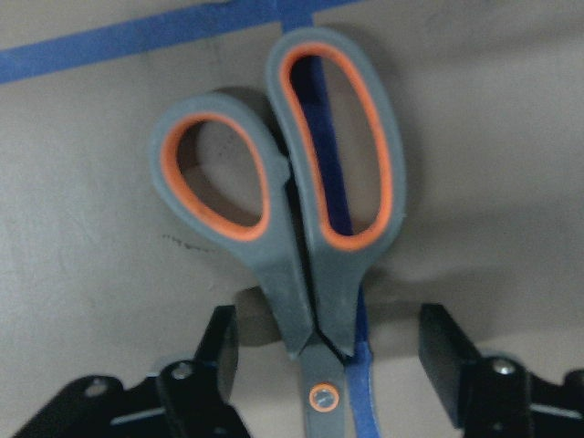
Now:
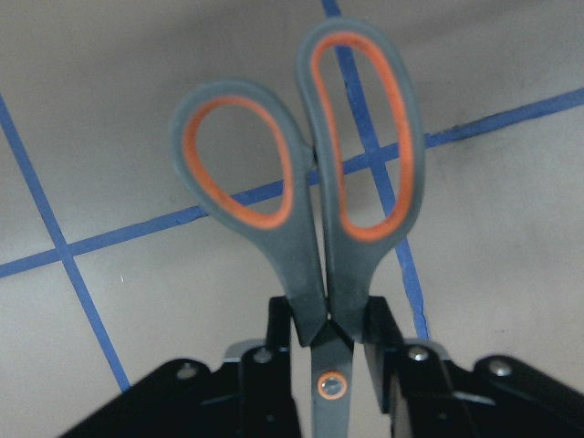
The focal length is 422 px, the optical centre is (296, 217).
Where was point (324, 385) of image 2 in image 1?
moved
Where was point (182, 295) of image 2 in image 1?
out of view
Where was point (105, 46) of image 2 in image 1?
out of view
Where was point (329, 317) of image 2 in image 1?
moved
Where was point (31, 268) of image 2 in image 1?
out of view
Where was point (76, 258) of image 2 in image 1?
out of view
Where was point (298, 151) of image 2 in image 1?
moved
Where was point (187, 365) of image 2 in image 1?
on the gripper
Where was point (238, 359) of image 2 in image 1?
on the gripper
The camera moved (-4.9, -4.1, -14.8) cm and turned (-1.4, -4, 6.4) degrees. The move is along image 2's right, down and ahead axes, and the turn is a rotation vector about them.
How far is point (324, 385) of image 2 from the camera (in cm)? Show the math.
Match in image 1: it moved, so can't triangulate
Depth ≈ 14.9 cm
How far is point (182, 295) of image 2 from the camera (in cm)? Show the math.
Match in image 1: out of view, so can't triangulate
Depth ≈ 30.7 cm
